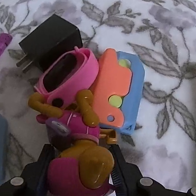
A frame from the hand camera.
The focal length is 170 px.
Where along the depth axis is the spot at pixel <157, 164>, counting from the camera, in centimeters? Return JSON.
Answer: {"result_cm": 13}
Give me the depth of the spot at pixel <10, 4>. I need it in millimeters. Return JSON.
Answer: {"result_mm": 236}
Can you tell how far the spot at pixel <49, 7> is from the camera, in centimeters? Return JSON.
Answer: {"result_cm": 22}
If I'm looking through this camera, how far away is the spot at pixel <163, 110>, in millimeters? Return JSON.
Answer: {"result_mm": 148}
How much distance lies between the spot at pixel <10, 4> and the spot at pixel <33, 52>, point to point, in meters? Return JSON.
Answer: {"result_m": 0.17}
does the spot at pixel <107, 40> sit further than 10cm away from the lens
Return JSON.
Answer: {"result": true}
